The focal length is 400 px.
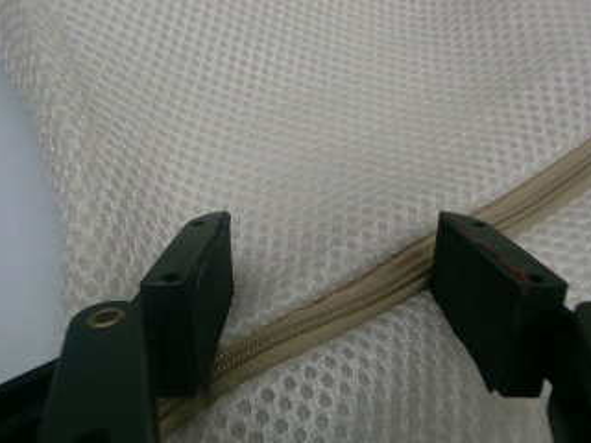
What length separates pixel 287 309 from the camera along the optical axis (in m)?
0.095

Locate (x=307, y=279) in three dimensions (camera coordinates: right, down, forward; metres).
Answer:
(0.003, 0.014, 0.099)

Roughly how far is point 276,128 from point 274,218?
0.039 m

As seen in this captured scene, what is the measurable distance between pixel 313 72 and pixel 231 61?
31 millimetres

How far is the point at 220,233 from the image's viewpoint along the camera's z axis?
89mm

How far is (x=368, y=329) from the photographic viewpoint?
0.308ft

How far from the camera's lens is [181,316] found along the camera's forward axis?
0.225ft

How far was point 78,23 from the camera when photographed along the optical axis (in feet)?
0.445

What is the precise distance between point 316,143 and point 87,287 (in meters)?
0.081

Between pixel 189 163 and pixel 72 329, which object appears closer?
pixel 72 329

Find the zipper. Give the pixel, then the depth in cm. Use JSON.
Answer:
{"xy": [569, 157], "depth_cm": 11.7}

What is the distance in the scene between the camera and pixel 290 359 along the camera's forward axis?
90 millimetres

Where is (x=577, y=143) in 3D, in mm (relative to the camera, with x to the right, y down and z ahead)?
(85, -24, 120)

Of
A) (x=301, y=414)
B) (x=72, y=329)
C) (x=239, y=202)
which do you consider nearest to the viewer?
(x=72, y=329)

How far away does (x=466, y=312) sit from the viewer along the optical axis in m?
0.084

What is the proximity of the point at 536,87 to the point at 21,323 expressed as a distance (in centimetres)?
17.1

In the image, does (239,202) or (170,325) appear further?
(239,202)

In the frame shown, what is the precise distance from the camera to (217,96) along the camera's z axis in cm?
14.2
